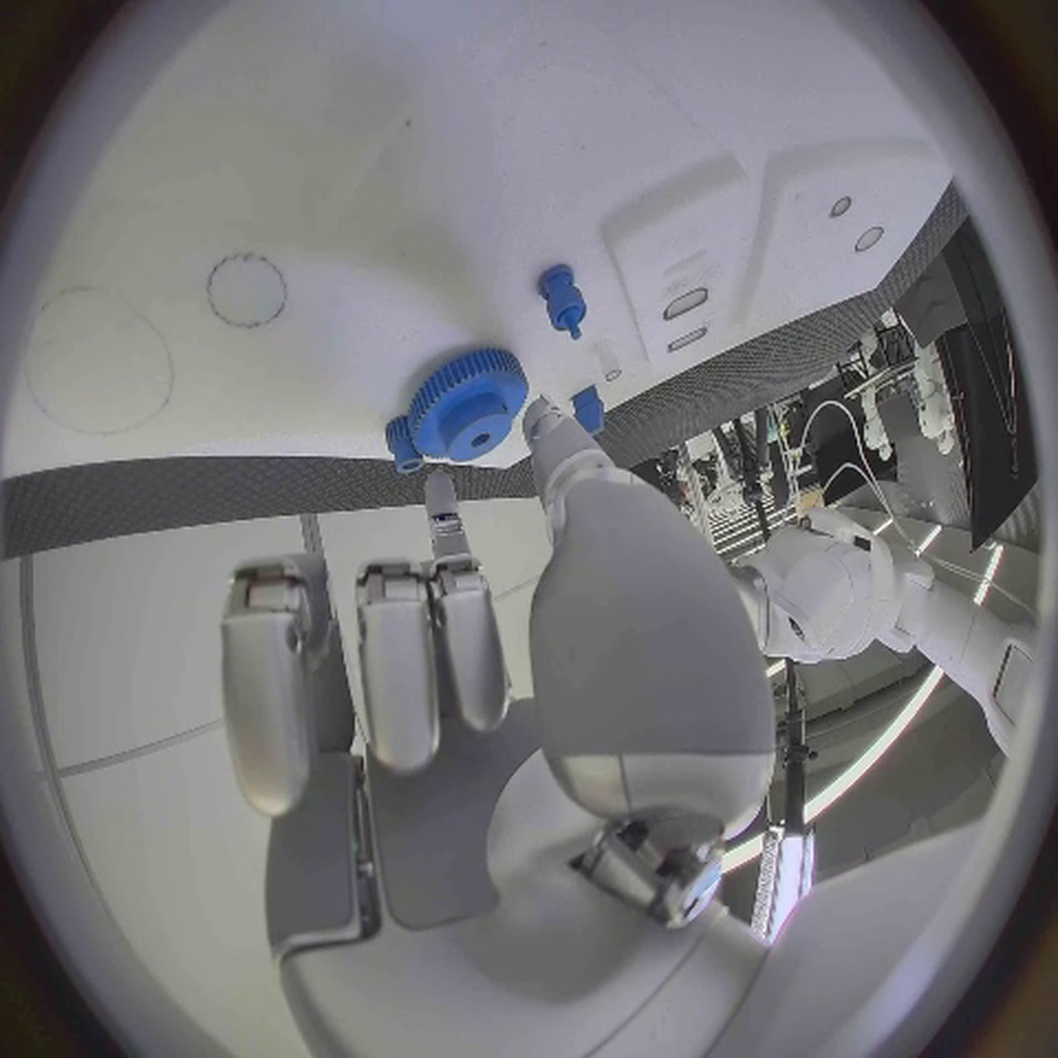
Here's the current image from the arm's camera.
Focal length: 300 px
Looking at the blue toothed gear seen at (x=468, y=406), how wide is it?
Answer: About 0.058 metres
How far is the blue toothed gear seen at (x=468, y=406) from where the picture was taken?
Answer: About 0.133 metres
